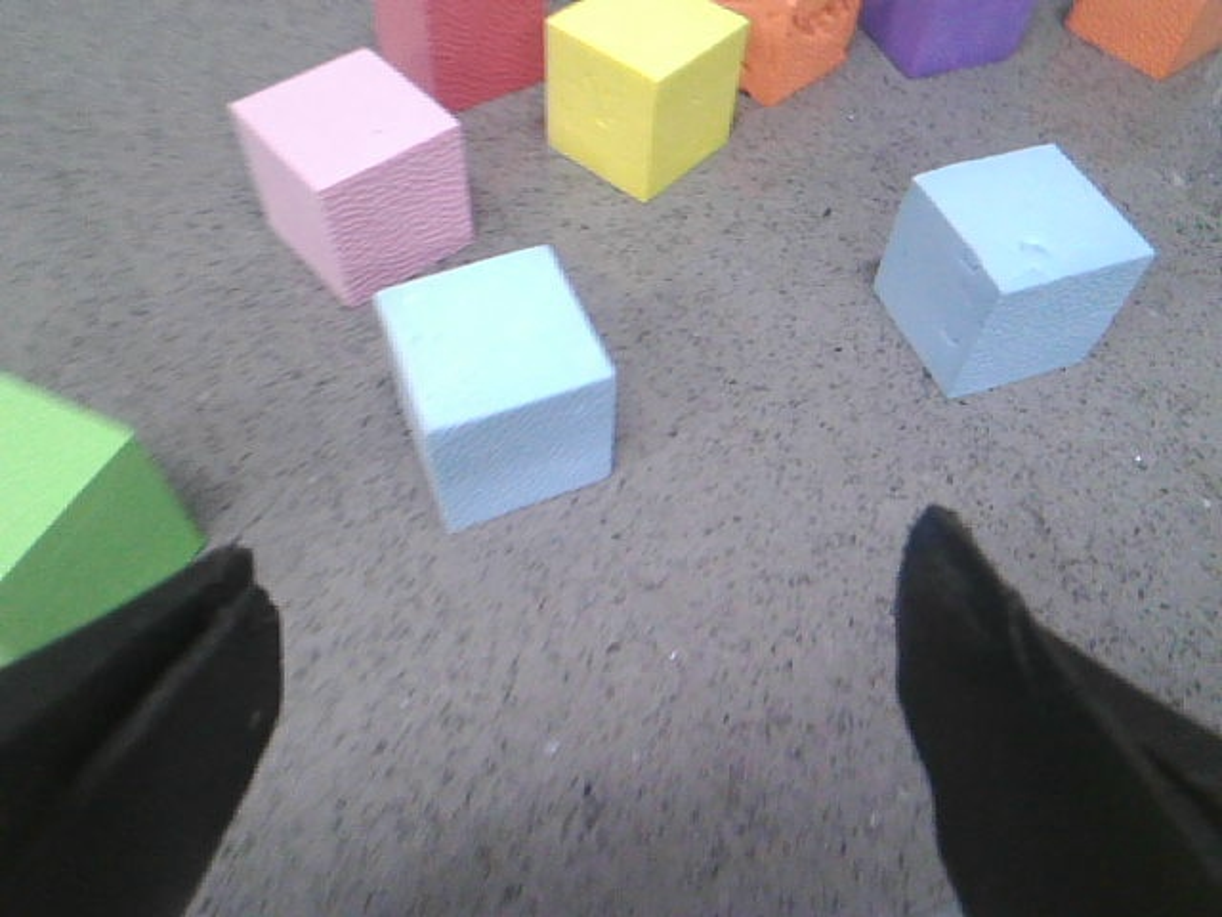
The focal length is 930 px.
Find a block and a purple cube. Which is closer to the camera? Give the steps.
Block: at (1012, 266), depth ≈ 31.0 cm
Purple cube: at (927, 37), depth ≈ 45.3 cm
Compare the depths: 31.0 < 45.3
Closer to the camera: block
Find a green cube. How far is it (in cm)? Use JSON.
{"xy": [96, 526], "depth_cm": 25.6}
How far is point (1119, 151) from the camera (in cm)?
44.0
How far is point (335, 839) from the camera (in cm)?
25.6
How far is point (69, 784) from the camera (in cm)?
7.0
